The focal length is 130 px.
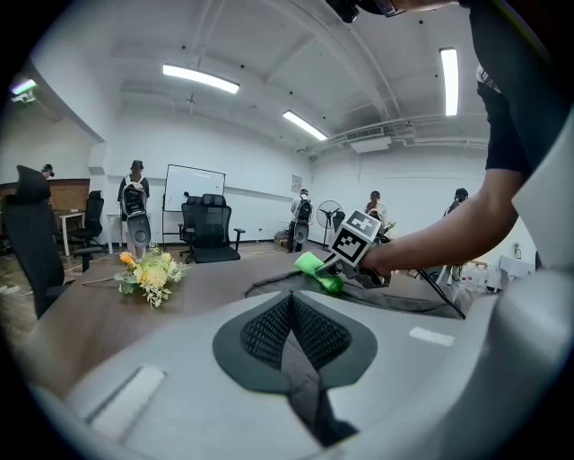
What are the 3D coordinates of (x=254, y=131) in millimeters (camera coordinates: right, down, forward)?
(-909, -2500, 3085)

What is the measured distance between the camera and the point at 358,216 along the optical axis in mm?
244

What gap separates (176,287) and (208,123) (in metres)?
3.566

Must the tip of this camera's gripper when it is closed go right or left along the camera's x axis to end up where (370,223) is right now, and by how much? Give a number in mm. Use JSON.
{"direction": "right", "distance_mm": 147}

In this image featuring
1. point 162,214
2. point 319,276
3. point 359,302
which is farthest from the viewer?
point 162,214

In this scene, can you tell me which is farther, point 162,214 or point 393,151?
point 393,151

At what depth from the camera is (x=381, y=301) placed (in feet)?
0.852

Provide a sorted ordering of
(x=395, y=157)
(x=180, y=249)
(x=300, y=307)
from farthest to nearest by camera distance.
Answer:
(x=395, y=157) > (x=180, y=249) > (x=300, y=307)

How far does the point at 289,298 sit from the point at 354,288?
311 mm

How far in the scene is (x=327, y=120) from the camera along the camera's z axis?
9.081ft

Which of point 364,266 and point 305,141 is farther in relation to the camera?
point 305,141

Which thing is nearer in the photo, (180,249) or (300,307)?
(300,307)

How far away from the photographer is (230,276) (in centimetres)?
43.5

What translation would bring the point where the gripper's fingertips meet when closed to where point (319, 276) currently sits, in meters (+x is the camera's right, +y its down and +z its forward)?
(0.076, 0.082, 0.239)

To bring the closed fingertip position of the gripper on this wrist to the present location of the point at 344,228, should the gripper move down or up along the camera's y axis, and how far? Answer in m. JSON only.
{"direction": "up", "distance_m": 0.050}

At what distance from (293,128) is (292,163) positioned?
3.749 ft

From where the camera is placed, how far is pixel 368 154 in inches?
124.06

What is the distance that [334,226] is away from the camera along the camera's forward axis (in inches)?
122.30

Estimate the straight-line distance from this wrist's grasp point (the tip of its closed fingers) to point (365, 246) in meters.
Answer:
0.160

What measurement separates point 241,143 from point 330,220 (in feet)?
10.032

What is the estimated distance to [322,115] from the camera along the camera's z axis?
102.20 inches

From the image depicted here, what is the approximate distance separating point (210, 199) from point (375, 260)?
6.253 feet

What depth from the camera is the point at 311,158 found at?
4543 mm

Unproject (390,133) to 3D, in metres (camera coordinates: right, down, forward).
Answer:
(2.256, -2.065, 2.222)

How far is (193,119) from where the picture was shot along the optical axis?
2.123 metres

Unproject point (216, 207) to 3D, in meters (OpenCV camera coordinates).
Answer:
(-0.971, -0.261, 1.687)

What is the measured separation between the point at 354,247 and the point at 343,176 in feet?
13.599
